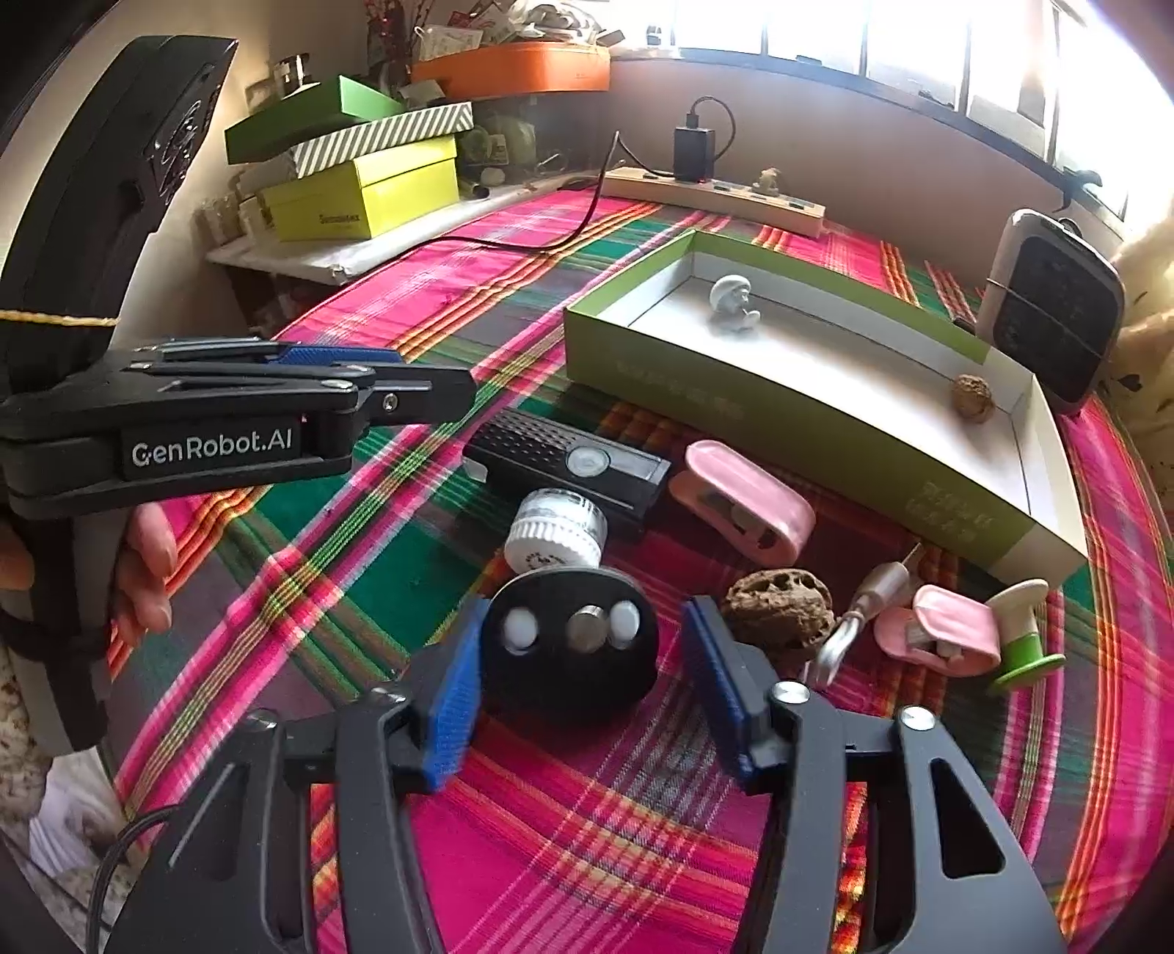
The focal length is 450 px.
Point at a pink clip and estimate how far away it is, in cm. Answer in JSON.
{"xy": [748, 505], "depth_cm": 12.7}
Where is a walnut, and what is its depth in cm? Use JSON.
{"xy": [963, 389], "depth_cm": 17.3}
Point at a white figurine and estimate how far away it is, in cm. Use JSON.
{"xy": [731, 293], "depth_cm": 22.0}
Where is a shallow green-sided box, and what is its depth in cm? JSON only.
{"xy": [833, 389], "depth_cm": 19.5}
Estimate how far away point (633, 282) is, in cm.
21.1
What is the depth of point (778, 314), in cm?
24.0
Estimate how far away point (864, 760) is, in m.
0.06
